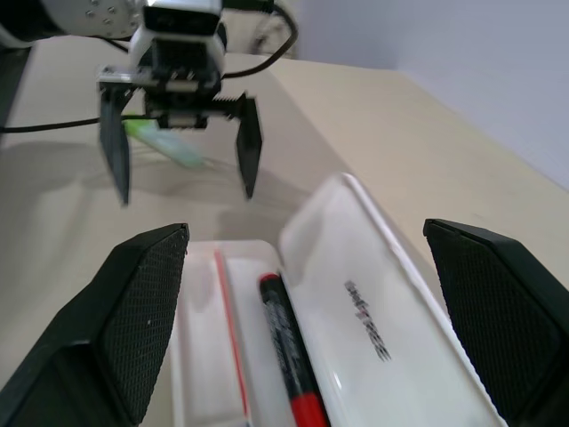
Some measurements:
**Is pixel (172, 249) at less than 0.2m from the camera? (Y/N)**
Y

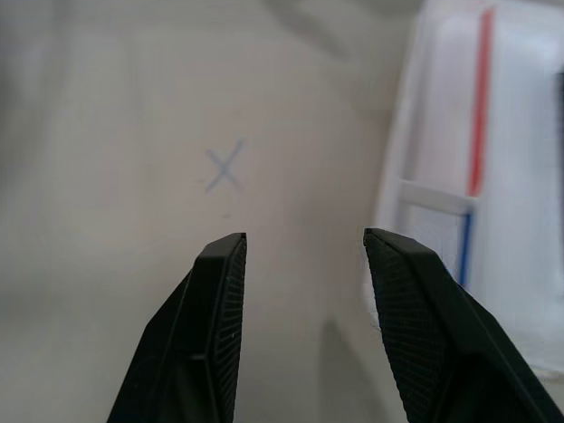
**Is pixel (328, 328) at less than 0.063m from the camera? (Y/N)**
N

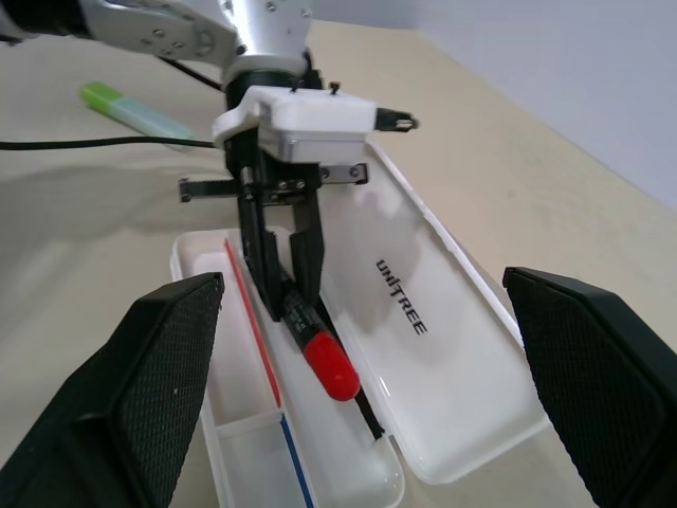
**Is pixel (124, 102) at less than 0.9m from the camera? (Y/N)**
Y

